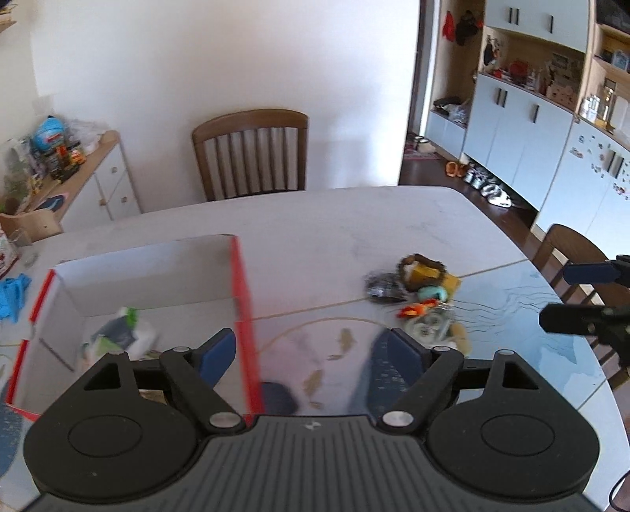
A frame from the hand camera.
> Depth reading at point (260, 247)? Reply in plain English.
Maybe 483 mm.
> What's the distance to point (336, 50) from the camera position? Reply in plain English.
That's 950 mm.
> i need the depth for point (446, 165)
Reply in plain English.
About 2403 mm from the camera.
